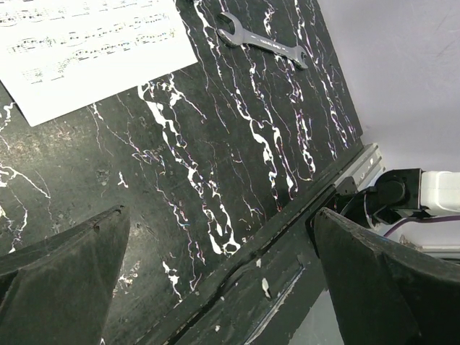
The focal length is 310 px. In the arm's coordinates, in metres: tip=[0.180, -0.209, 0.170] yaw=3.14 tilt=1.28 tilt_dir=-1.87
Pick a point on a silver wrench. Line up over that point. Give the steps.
Silver wrench: at (243, 37)
Where the gripper would land: (88, 233)
Error right in the image ≈ 0.179 m
Error up in the image ≈ 0.288 m
Image right, in the arm's axes = (cos(yaw), sin(yaw)) = (cos(3.14), sin(3.14)) = (-1.000, 0.002)
Image up, in the arm's axes = (-sin(yaw), cos(yaw)) = (-0.002, -1.000)
Move = error right * image right + error up * image up = 0.179 * (-1.000, 0.002) + 0.288 * (-0.002, -1.000) = (-0.180, -0.288) m
New position = tip + move = (0.180, -0.209) + (-0.180, -0.288) = (0.000, -0.497) m
Distance to move = sqrt((-0.180)^2 + (-0.288)^2) = 0.340 m
Lined up already (within 0.02 m)? 0.340 >= 0.02, so no
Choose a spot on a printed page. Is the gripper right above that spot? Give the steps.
Printed page: at (72, 50)
Where the gripper would land: (88, 233)
Error right in the image ≈ -0.035 m
Error up in the image ≈ 0.157 m
Image right, in the arm's axes = (cos(yaw), sin(yaw)) = (cos(3.14), sin(3.14)) = (-1.000, 0.002)
Image up, in the arm's axes = (-sin(yaw), cos(yaw)) = (-0.002, -1.000)
Move = error right * image right + error up * image up = -0.035 * (-1.000, 0.002) + 0.157 * (-0.002, -1.000) = (0.035, -0.157) m
New position = tip + move = (0.180, -0.209) + (0.035, -0.157) = (0.215, -0.366) m
Distance to move = sqrt(0.035^2 + (-0.157)^2) = 0.161 m
Lined up (within 0.02 m)? 0.161 >= 0.02, so no
